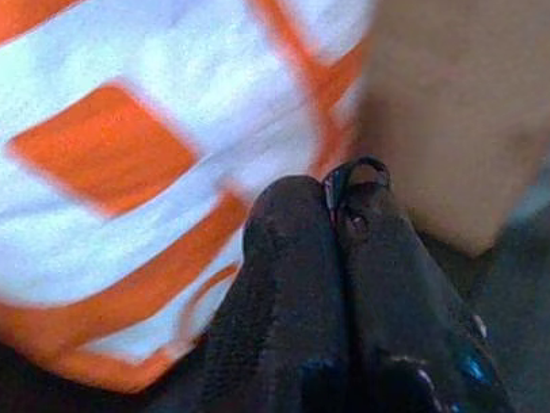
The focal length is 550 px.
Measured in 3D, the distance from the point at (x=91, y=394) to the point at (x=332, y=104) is 22.4 centimetres.
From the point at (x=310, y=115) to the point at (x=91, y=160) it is 14.6 centimetres.
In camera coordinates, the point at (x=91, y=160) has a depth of 22.1 centimetres.
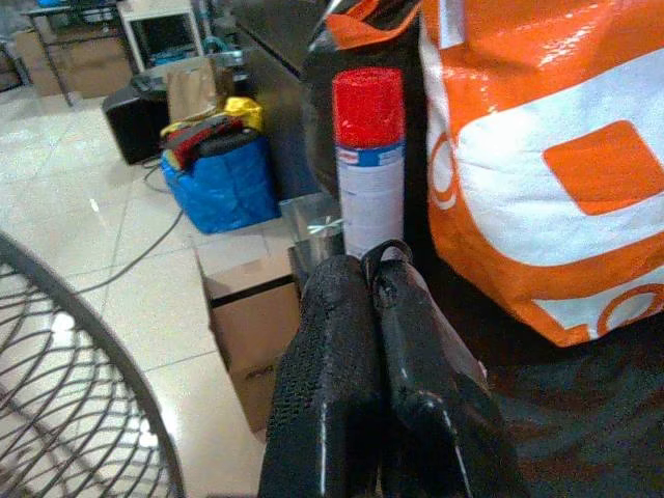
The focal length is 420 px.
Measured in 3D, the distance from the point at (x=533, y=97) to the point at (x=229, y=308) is 72.9 centimetres.
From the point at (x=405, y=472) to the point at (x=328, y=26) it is 41.5 centimetres.
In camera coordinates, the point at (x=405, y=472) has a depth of 5.9 centimetres.
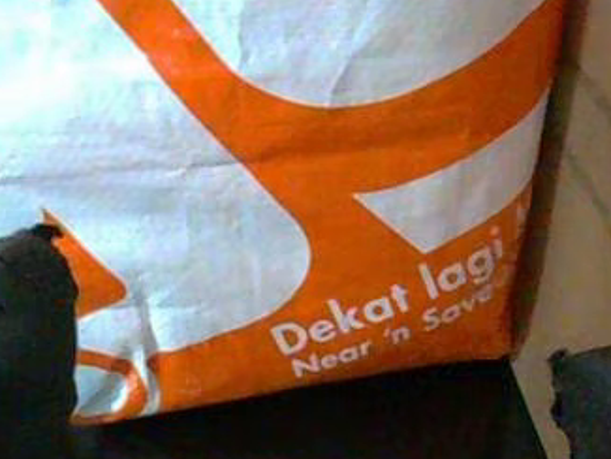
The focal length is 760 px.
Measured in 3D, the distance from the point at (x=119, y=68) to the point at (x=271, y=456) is 17.8 centimetres.
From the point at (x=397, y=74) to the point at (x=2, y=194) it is 14.1 centimetres.
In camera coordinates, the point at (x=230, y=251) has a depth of 28.0 centimetres.
